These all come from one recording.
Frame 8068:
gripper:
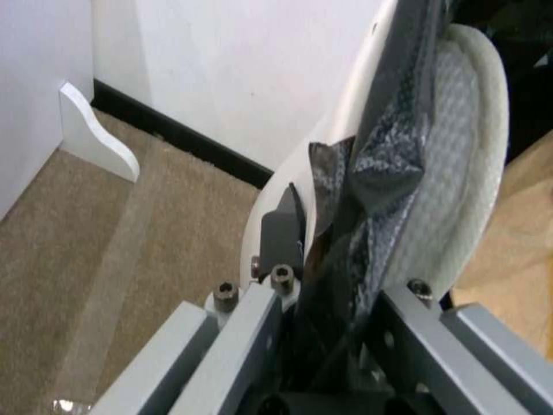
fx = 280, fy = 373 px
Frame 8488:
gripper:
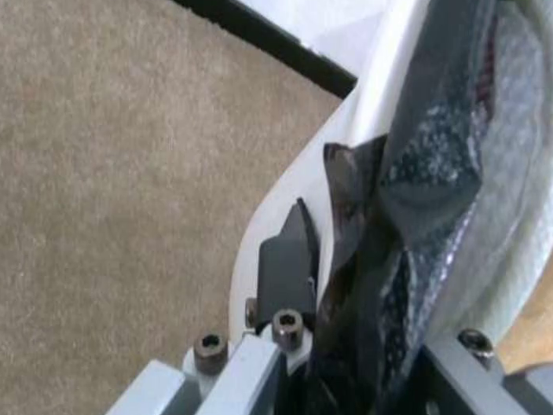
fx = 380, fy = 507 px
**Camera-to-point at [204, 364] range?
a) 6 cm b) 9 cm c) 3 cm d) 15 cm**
b

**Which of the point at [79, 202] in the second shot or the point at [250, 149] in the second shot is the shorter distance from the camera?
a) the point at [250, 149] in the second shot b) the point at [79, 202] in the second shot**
b

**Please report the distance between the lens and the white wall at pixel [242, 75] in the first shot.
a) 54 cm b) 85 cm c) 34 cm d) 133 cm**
a

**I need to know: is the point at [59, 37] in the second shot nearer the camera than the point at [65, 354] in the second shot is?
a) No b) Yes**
a

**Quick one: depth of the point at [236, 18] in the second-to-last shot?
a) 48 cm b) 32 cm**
a

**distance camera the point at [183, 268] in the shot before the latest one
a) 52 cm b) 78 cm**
a

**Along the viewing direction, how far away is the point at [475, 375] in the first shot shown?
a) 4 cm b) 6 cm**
b

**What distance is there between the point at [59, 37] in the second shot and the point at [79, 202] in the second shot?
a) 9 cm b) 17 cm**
b

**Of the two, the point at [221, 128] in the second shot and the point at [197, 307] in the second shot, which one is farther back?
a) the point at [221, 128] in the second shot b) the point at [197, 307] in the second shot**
a

